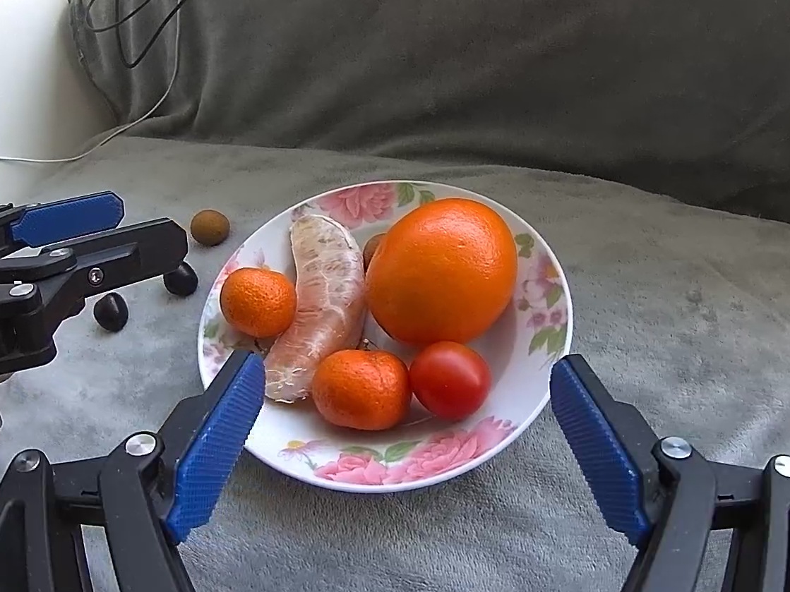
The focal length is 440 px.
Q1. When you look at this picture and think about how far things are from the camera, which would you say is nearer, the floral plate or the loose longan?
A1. the floral plate

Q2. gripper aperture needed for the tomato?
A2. 0.032 m

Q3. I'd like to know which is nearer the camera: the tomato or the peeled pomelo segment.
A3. the tomato

